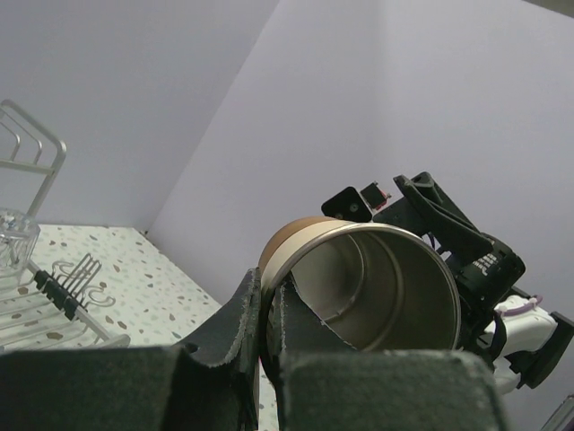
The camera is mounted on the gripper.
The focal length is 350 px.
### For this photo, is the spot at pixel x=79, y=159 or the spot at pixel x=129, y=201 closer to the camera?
the spot at pixel x=79, y=159

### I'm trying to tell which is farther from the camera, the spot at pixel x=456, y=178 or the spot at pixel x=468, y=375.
the spot at pixel x=456, y=178

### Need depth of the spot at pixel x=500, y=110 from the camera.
716 millimetres

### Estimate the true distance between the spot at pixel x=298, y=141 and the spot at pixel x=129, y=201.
463 millimetres

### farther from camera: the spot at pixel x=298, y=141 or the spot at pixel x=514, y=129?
the spot at pixel x=298, y=141

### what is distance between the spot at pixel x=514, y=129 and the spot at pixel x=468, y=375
824 millimetres

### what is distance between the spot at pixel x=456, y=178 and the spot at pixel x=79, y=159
795 millimetres

